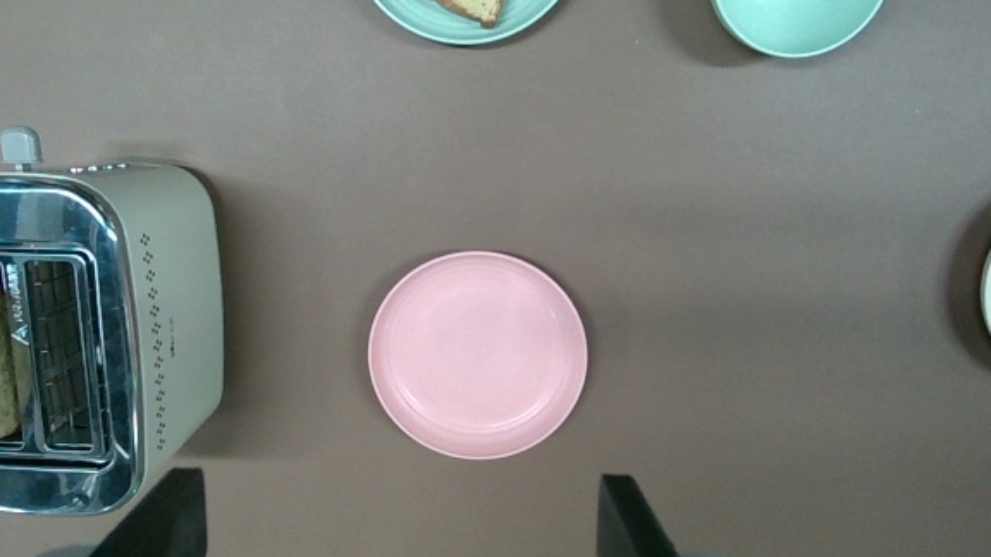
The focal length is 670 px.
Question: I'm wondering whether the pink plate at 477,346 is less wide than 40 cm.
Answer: Yes.

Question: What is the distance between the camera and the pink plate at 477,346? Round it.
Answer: Around 25 in.

